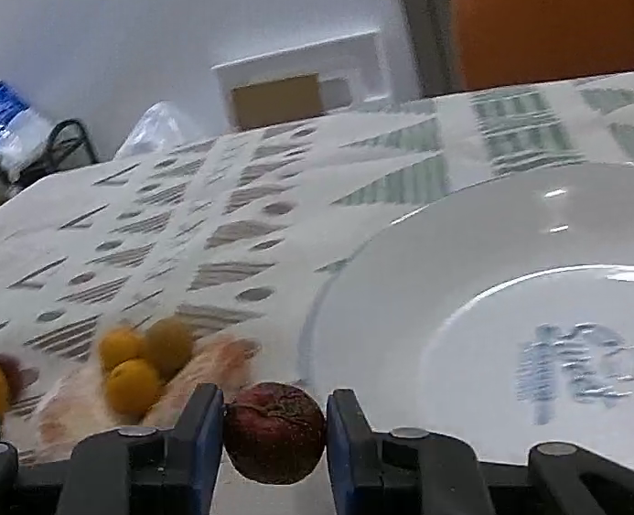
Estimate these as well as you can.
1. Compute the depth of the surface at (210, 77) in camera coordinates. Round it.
The camera is 184 centimeters from the surface at (210, 77).
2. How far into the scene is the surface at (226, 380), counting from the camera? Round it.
The camera is 28 centimeters from the surface at (226, 380).
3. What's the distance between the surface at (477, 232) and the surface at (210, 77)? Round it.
Estimated: 165 centimeters.
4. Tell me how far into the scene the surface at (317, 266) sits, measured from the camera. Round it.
The camera is 36 centimeters from the surface at (317, 266).
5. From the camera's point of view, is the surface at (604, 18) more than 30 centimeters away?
yes
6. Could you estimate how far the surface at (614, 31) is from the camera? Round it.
Looks like 71 centimeters.
